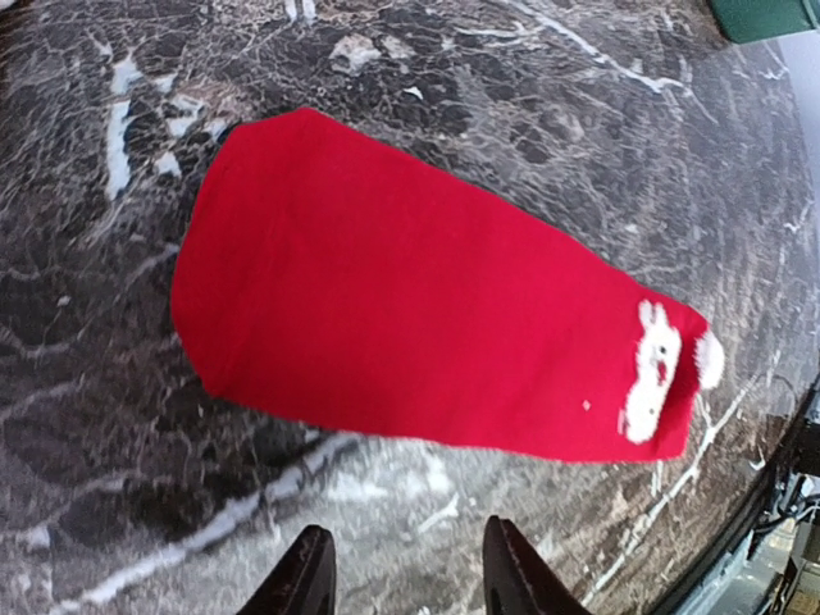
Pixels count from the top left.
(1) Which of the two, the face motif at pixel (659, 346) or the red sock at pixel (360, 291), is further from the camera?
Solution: the face motif
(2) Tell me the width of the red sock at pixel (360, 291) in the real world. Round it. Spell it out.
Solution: eight centimetres
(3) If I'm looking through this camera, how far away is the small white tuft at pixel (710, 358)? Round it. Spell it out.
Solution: eighteen centimetres
